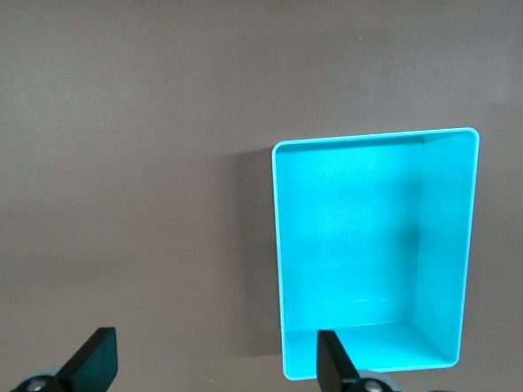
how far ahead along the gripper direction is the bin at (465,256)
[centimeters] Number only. 26.4
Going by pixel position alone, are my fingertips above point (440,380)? yes
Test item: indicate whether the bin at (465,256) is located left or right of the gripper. right
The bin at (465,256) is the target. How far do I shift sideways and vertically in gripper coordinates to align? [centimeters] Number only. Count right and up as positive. [29.7, -2.6]
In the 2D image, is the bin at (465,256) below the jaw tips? no
